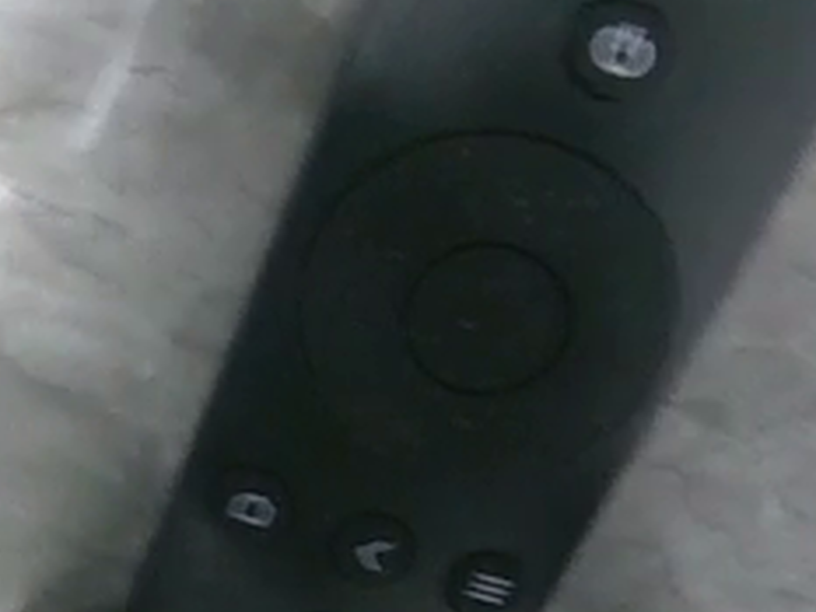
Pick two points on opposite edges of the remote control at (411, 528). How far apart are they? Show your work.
True size ≈ 3.7 cm
Opposite edges: (199, 425), (546, 594)
Size in the image = √((546 - 199)² + (594 - 425)²) = 386 px
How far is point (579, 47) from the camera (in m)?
0.107
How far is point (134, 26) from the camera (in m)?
0.117
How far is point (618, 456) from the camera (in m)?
0.126
